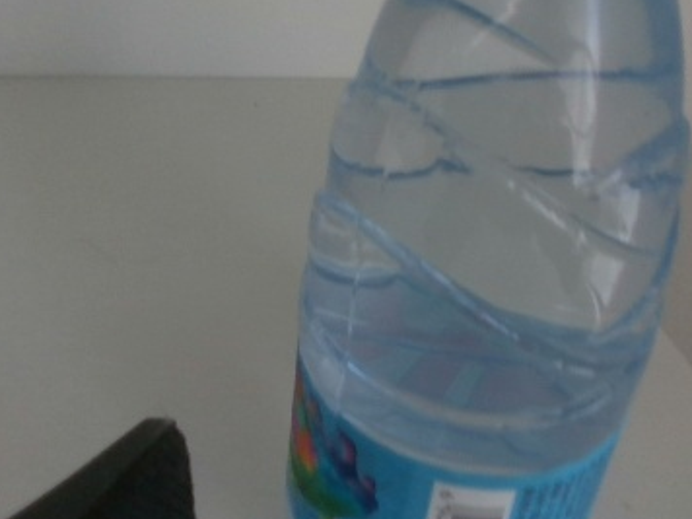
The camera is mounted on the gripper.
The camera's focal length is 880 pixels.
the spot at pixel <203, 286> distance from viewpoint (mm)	273
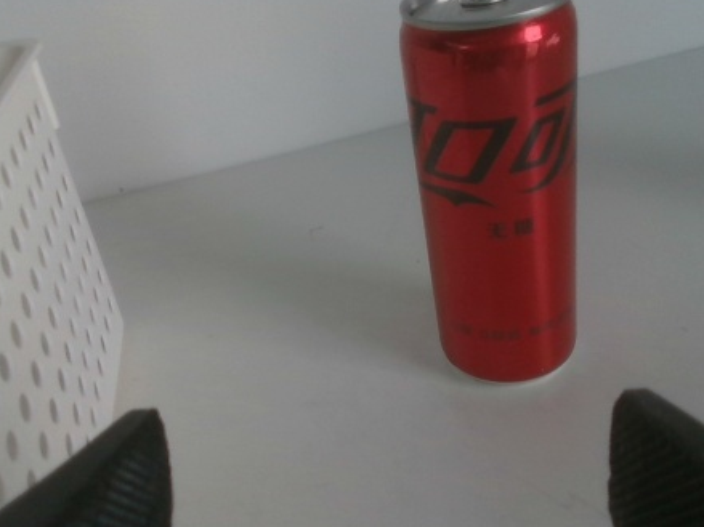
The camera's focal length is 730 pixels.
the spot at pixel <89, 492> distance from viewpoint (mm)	91
